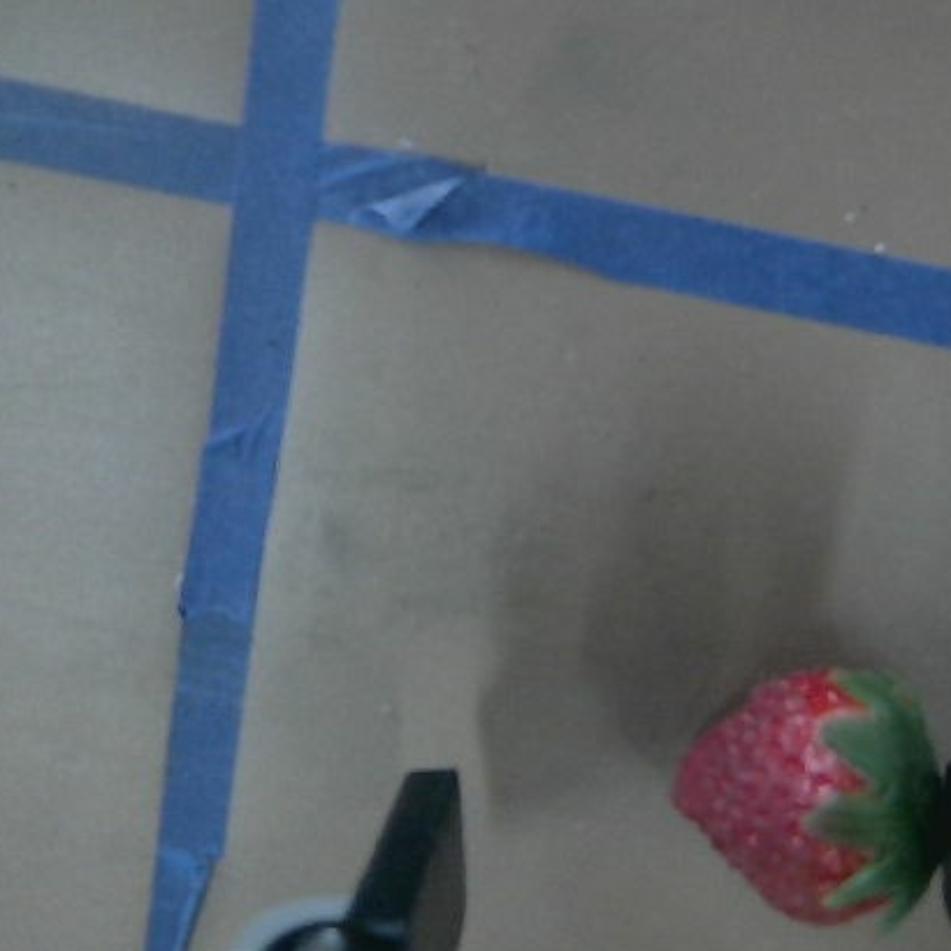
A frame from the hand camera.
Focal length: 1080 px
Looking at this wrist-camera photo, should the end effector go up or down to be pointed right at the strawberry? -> up
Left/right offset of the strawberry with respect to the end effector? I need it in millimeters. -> right 11
